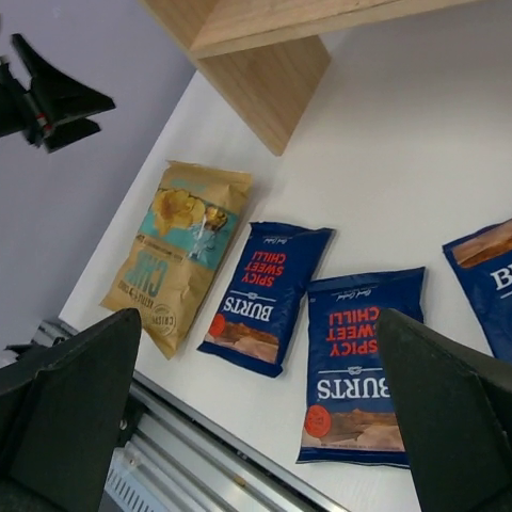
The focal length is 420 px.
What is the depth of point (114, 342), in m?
0.12
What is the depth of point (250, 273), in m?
0.55
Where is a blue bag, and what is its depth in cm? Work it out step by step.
Location: (350, 421)
Endpoints: (356, 462), (367, 273)
Size in pixels = sqrt((367 - 356)**2 + (462 - 273)**2) = 189 px
Actual size ~ 18.7 cm
Depth = focal length * actual size / size in pixels = 420 * 18.7 / 189 = 41.6 cm
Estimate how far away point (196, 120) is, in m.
0.86
